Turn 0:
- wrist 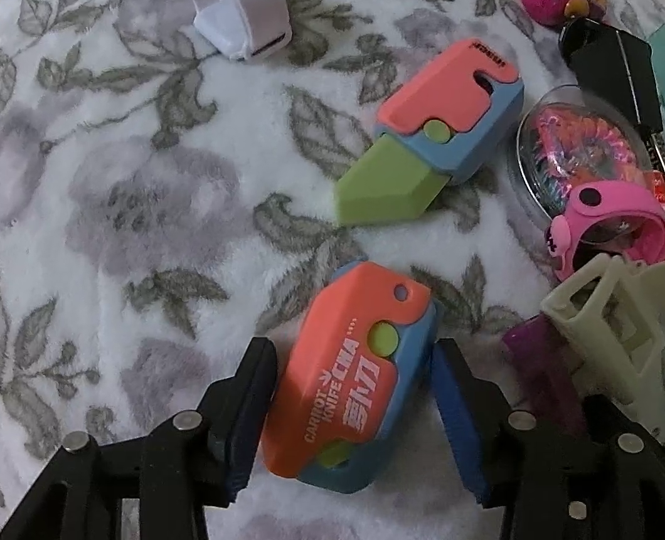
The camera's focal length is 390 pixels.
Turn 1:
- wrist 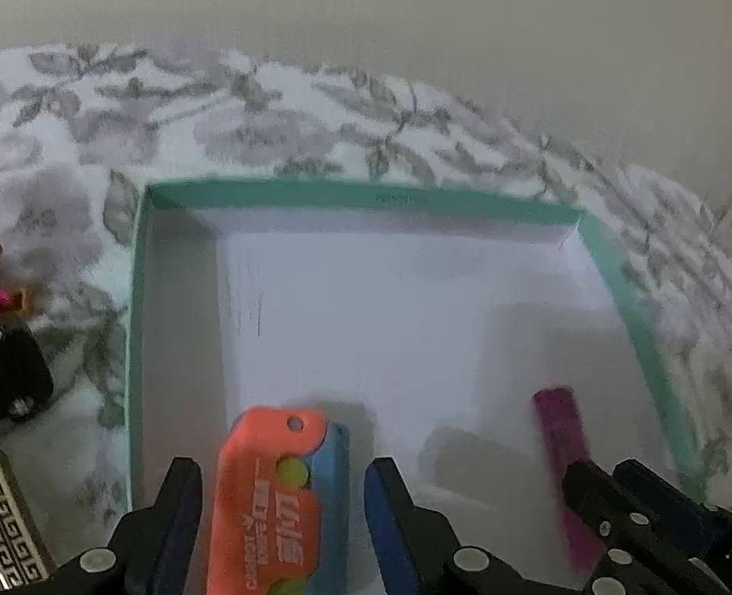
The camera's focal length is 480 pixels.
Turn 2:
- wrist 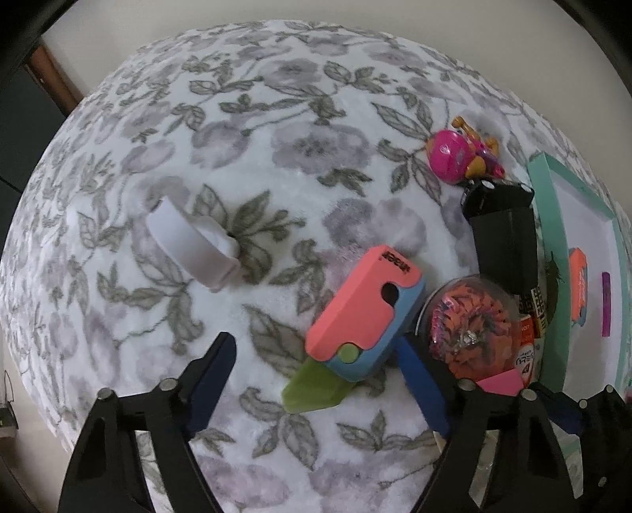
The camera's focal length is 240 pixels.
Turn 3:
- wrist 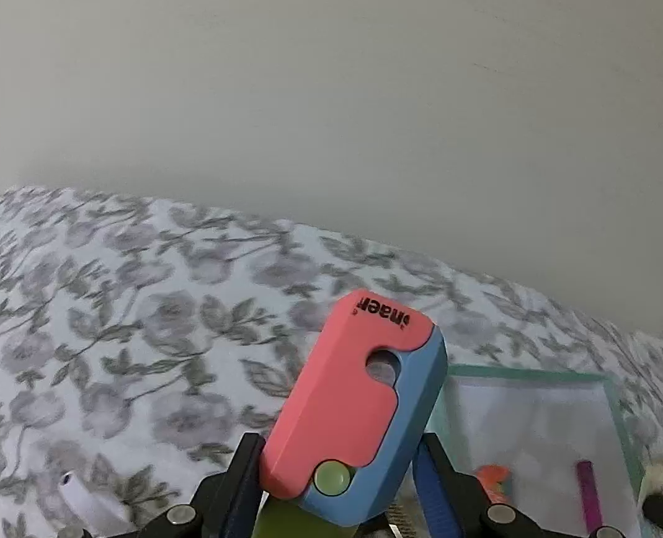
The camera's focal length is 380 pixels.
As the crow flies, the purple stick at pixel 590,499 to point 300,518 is 32.7 cm.
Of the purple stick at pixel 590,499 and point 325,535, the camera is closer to point 325,535.
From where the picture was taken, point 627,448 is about 27.5 cm away.
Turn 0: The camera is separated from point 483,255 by 13.9 cm.
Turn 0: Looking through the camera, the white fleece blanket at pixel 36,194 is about 12.5 cm away.
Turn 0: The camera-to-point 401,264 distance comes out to 13.5 cm.
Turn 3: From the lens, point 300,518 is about 9.2 cm away.
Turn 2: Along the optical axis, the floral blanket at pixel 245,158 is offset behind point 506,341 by 5.7 cm.
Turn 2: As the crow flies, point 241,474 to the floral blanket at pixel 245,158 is 22.0 cm.
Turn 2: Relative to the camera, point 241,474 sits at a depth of 11.1 cm.
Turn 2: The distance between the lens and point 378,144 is 16.1 cm.
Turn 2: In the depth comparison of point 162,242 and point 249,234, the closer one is point 162,242.
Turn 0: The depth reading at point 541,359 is 12.2 cm.
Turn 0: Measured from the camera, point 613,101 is 13.8 cm away.
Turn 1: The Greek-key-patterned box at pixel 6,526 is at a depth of 9.7 cm.
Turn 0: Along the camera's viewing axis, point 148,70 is 14.1 cm out.
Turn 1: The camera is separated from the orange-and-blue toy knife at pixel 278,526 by 12.0 cm.
